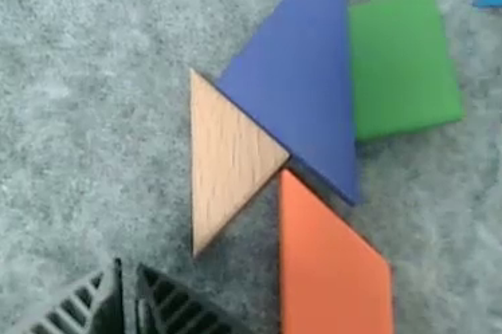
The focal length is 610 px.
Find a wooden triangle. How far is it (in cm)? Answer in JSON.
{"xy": [227, 156], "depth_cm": 13.5}
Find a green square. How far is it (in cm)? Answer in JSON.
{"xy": [402, 63], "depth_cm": 14.3}
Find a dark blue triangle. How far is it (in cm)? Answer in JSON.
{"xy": [302, 89], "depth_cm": 13.6}
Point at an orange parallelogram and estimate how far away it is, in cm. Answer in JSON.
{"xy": [334, 305], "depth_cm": 12.8}
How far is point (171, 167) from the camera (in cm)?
14.6
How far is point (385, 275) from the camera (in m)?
0.131
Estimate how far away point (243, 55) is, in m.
0.137
